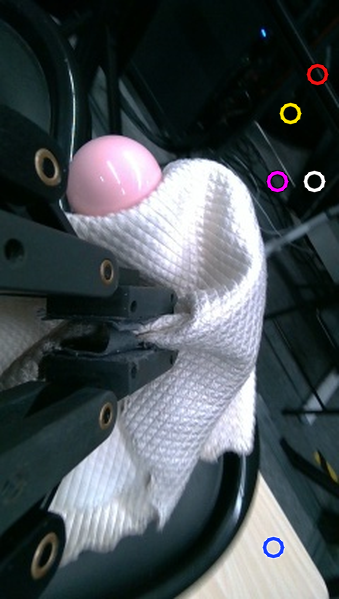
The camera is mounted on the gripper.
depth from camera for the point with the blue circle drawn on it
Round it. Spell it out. Thirty-eight centimetres.
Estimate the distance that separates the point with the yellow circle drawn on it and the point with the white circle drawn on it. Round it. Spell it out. Forty-one centimetres.
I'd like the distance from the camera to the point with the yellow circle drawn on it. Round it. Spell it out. One hundred seventy-one centimetres.
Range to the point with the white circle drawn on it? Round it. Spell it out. One hundred sixty-seven centimetres.
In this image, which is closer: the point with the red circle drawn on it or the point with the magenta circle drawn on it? The point with the red circle drawn on it.
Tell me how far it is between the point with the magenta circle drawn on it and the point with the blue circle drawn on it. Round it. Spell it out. One hundred ninety-five centimetres.
